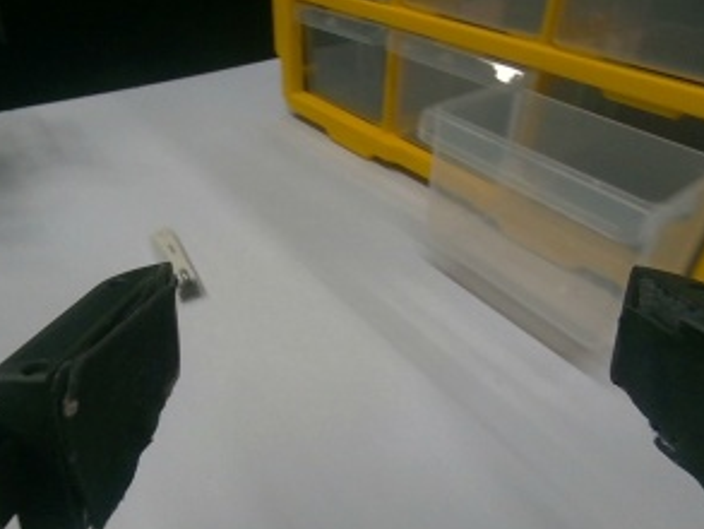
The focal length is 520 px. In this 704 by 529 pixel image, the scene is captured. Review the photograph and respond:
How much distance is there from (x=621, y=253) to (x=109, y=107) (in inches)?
19.30

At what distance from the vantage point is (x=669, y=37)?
24.5 cm

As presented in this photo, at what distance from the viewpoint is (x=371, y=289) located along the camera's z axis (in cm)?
30.6

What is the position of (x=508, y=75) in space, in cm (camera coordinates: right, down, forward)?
(9.3, -11.3, 31.2)

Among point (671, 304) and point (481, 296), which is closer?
point (671, 304)

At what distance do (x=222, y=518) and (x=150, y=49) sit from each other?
1.826 ft

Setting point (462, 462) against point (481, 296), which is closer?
point (462, 462)

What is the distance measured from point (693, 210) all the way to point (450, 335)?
12.3 cm

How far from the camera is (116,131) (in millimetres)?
472

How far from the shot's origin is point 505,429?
9.18 inches

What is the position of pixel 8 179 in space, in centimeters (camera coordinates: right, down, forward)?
(-26.7, -6.6, 39.8)

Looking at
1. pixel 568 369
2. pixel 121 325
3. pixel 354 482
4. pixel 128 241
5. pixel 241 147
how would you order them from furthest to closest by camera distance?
pixel 241 147 → pixel 128 241 → pixel 568 369 → pixel 354 482 → pixel 121 325

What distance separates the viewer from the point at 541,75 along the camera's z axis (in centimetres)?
29.8

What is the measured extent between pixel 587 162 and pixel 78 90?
52.6cm

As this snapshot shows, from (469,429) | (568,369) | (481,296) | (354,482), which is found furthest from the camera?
(481,296)

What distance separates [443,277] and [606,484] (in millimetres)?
141

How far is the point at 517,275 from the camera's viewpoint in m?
0.26

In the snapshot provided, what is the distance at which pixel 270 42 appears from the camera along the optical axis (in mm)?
689

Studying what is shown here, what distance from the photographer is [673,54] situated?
0.808ft

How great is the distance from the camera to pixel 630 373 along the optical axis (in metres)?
0.09

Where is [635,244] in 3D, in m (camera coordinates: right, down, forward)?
(0.107, -0.008, 0.198)

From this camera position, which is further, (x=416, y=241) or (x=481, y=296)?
(x=416, y=241)

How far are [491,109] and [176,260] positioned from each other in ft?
0.65
